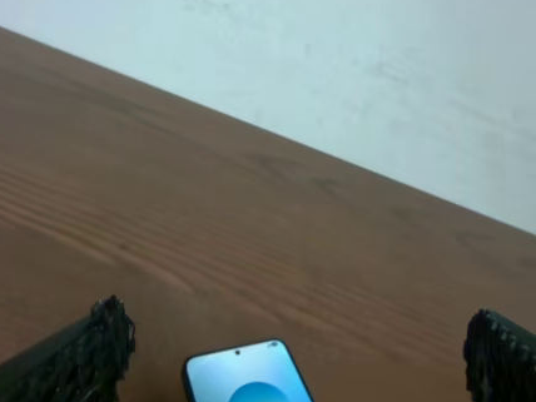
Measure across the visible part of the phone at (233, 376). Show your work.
Real span ~ 7.7 cm
Edges: (183, 376), (301, 376)
Span in the image = 301 - 183 = 118 px
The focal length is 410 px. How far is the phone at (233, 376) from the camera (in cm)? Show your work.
Distance from the camera = focal length * real span / span in the image = 410 * 7.7 / 118 = 26.8 cm
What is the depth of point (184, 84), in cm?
59.4
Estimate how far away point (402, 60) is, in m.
0.554
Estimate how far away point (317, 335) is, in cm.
32.2
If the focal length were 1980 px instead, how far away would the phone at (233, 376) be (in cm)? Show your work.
Distance from the camera = focal length * real span / span in the image = 1980 * 7.7 / 118 = 129.2 cm
